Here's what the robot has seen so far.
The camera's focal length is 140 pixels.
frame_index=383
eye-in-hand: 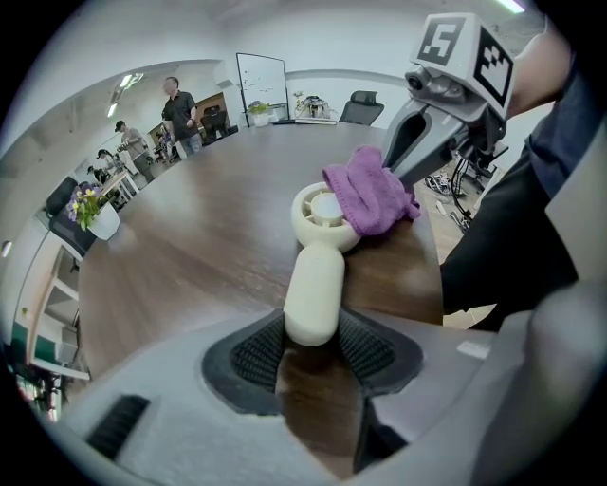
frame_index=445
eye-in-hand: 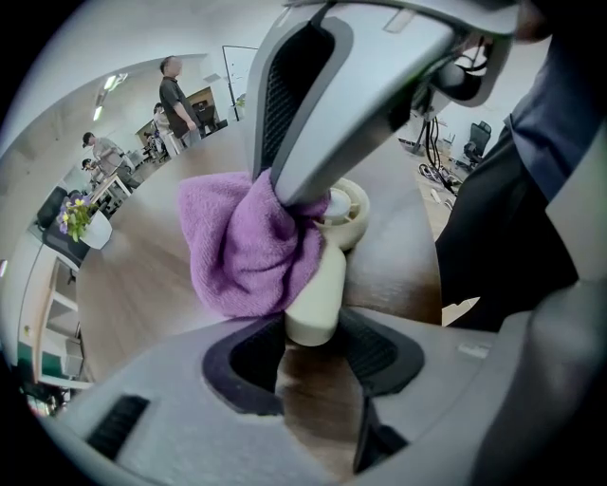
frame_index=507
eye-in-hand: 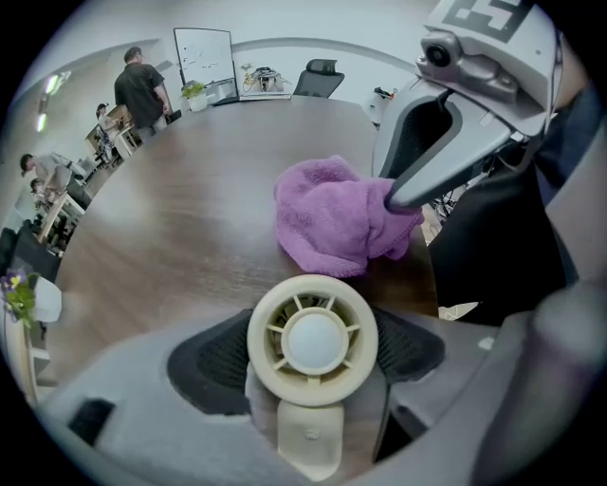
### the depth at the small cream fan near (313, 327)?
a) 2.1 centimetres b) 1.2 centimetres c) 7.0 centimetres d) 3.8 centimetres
c

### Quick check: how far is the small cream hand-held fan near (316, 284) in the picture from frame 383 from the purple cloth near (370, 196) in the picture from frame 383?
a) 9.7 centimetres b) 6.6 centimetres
a

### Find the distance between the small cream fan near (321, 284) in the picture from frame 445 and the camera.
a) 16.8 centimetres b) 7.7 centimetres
b

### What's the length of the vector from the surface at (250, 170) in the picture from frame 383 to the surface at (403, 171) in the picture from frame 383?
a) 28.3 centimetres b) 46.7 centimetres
a

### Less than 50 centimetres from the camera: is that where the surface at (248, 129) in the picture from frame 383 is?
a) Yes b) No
b

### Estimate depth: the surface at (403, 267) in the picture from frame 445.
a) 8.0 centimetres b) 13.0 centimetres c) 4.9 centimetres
b

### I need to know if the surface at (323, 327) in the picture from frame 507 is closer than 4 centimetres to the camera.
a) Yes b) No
b

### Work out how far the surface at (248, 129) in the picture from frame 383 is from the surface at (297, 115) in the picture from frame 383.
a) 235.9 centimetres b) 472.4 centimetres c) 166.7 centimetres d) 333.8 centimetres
a

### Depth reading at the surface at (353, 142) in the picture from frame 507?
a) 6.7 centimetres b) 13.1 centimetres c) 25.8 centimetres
c

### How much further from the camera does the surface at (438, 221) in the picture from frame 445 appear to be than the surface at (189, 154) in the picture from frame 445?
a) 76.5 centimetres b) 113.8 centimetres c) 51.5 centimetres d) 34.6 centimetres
a

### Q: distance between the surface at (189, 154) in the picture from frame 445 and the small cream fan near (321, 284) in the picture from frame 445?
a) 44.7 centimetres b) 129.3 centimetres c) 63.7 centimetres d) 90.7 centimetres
c

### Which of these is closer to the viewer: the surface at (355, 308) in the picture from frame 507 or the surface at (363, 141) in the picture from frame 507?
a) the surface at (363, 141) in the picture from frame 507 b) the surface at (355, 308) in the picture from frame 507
b

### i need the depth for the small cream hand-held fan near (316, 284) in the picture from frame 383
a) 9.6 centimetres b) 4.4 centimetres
a

